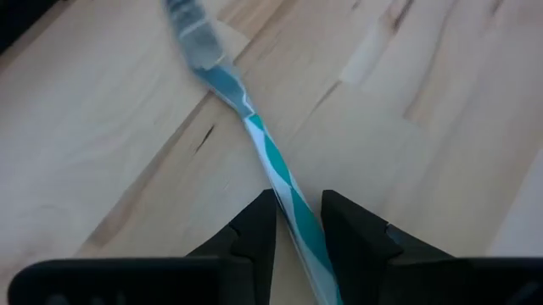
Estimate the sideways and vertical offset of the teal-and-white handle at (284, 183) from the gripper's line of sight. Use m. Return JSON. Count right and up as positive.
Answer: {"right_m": -0.01, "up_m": 0.01}
